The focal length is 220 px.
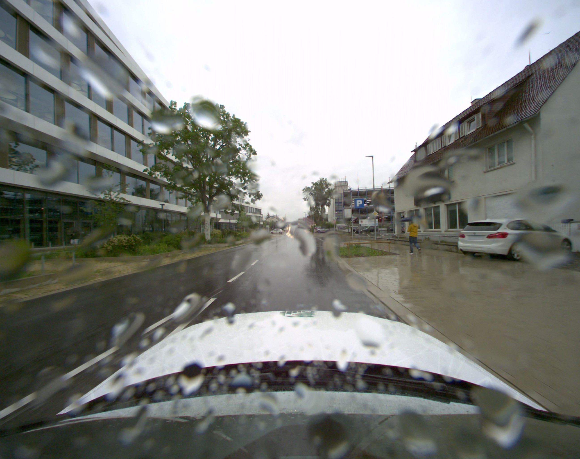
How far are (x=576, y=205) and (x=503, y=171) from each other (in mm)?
3234

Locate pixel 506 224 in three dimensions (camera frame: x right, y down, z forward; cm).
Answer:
(798, -12, 813)

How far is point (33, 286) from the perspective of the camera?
589cm

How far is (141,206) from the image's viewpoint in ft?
106

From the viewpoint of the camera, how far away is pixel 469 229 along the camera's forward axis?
8767 mm

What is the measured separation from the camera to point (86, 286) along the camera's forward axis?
615cm

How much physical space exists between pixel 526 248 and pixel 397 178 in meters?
15.9

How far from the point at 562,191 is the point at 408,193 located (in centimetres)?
1200

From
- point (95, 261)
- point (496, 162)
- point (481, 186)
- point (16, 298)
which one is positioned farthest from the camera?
point (481, 186)

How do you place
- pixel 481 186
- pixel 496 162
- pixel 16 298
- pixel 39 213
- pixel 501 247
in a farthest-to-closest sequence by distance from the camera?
1. pixel 39 213
2. pixel 481 186
3. pixel 496 162
4. pixel 501 247
5. pixel 16 298

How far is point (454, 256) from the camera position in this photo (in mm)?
10700

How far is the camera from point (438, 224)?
1978 centimetres

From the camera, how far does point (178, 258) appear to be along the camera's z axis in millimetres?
11710

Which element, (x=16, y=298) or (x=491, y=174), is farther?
(x=491, y=174)

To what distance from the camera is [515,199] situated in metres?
11.7

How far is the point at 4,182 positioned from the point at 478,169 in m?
33.6

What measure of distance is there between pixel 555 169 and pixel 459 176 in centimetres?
513

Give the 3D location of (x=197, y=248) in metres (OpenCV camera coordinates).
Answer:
(-7.31, 1.49, 16.50)

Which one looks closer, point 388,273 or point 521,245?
point 388,273

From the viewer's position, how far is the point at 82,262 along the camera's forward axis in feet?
34.0

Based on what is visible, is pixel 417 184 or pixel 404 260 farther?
pixel 417 184

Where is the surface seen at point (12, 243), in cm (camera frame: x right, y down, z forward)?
(-3122, 167, 2408)

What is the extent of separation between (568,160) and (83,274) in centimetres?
2128
